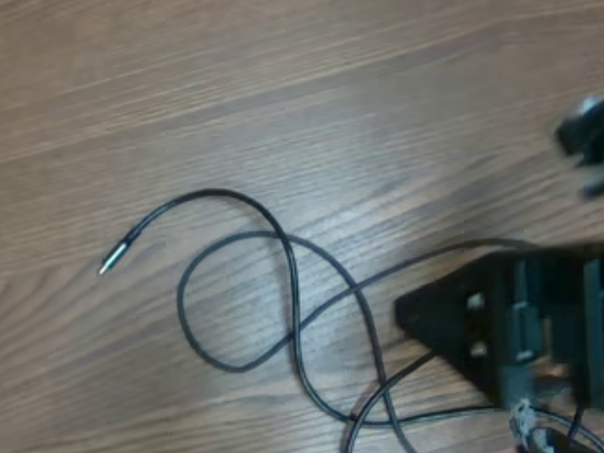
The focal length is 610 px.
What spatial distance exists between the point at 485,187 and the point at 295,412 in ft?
0.718

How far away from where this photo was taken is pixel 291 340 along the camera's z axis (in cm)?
43.8

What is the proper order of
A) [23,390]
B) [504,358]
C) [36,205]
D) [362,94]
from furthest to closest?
[362,94], [36,205], [23,390], [504,358]

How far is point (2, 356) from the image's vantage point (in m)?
0.414

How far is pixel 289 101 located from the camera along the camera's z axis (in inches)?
18.64

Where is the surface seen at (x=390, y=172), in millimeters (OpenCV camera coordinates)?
(65, -41, 470)

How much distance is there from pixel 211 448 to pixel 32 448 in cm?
12.7

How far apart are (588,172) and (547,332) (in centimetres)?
7.4

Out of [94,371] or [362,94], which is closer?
[94,371]

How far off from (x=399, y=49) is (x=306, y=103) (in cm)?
8.7

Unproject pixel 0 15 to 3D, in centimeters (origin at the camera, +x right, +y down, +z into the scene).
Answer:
(-24.3, -17.1, 46.5)

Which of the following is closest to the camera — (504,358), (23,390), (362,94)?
(504,358)

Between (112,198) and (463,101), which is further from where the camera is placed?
(463,101)

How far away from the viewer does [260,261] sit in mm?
447

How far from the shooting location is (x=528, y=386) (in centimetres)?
26.4

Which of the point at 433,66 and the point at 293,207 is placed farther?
the point at 433,66

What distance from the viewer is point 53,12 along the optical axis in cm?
47.0

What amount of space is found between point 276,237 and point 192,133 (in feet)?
0.339

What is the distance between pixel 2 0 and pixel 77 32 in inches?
2.72

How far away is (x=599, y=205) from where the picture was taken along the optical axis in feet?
1.574

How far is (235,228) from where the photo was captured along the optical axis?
450 millimetres

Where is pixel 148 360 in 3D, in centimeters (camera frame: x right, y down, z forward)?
(-11.1, 9.7, 42.5)

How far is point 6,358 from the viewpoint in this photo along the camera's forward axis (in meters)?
0.414
